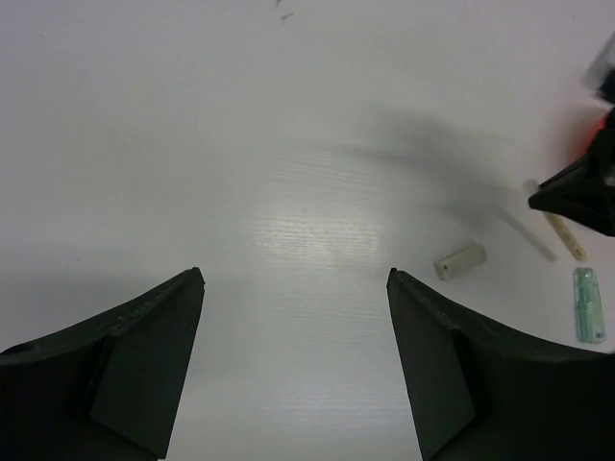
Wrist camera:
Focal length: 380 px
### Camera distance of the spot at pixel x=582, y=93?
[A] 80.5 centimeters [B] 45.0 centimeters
[B]

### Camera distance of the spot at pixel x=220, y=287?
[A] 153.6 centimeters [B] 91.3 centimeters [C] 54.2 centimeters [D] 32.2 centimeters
[D]

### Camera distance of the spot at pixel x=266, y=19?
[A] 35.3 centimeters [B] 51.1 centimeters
[A]

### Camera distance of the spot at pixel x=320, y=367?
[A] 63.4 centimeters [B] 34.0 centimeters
[B]

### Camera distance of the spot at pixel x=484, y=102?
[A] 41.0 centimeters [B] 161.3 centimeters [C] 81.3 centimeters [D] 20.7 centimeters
[A]

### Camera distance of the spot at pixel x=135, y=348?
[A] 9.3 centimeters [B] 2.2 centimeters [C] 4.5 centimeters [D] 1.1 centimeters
[A]

